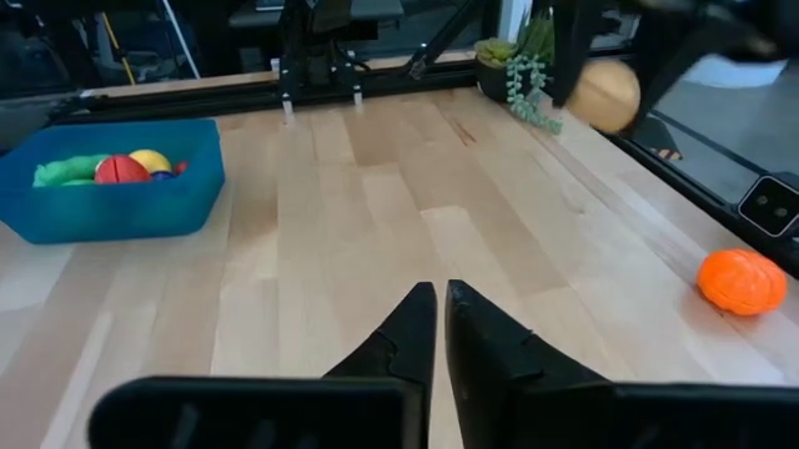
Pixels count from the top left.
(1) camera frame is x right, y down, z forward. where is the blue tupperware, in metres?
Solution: -0.222, -0.019, 0.362
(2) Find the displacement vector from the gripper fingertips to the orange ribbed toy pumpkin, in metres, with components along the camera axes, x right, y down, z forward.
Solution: 0.237, 0.019, 0.181
